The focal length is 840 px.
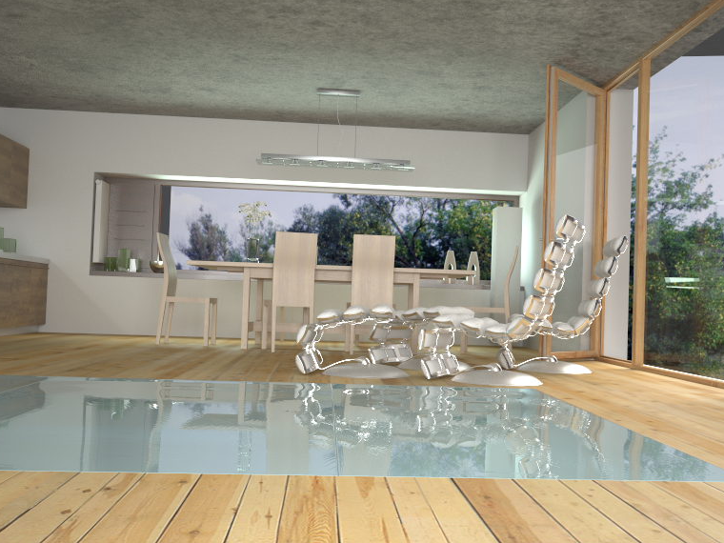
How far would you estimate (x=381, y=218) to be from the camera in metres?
10.0

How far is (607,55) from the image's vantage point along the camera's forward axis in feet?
21.6

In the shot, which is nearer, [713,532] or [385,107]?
[713,532]

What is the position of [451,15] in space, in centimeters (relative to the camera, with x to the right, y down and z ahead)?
(62, -177, 583)

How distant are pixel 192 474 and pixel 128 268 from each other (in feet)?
25.5

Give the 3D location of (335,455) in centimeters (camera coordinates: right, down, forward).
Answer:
(-7, 53, 243)

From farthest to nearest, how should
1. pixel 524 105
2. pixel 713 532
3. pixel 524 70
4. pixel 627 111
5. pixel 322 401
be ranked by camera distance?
pixel 524 105, pixel 627 111, pixel 524 70, pixel 322 401, pixel 713 532

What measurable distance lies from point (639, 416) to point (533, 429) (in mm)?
709

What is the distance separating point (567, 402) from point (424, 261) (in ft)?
20.0

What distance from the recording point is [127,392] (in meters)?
3.89

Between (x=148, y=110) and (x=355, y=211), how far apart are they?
2.58 metres

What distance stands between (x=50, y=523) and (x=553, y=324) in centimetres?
494

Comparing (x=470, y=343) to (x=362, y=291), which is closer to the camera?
(x=362, y=291)

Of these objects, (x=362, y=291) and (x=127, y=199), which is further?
(x=127, y=199)

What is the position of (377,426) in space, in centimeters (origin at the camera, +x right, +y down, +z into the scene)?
(6, 56, 304)

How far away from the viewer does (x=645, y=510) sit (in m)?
1.87

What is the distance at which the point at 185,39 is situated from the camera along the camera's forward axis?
668cm

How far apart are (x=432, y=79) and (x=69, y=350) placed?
3.81 meters

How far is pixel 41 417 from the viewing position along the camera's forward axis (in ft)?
9.92

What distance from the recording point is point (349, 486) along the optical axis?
6.68 feet

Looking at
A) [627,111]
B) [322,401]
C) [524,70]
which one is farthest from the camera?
[627,111]

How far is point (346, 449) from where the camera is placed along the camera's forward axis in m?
2.55

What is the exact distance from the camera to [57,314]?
9417mm
